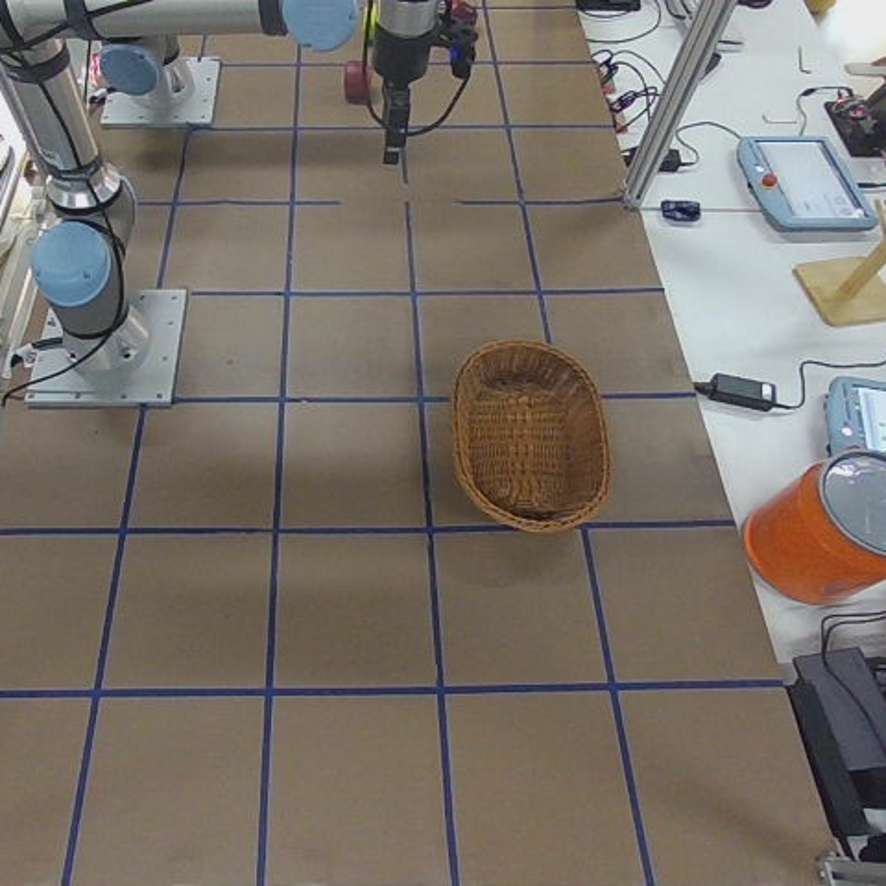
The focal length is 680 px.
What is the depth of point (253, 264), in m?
1.34
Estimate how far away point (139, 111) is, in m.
1.55
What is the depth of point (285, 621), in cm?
99.6
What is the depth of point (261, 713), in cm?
93.2
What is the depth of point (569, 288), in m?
1.30
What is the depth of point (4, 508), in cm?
108.4
